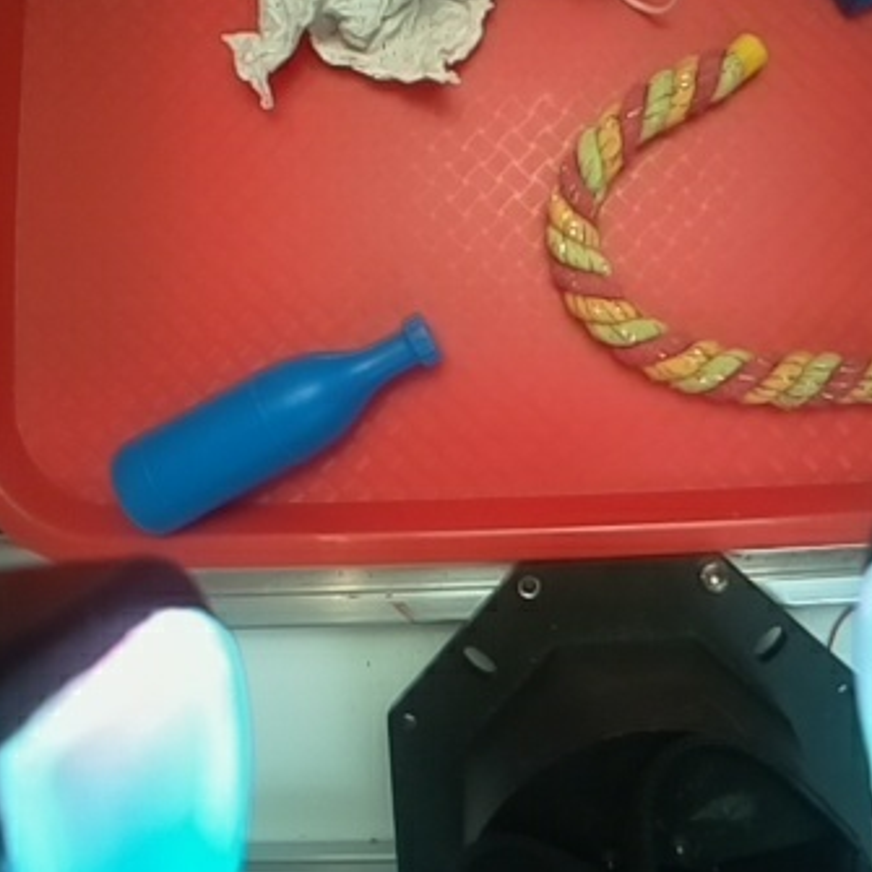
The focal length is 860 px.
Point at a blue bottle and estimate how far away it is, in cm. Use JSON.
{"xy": [279, 417], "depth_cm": 26.1}
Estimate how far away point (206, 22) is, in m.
0.310
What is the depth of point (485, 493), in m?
0.293
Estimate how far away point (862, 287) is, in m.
0.303
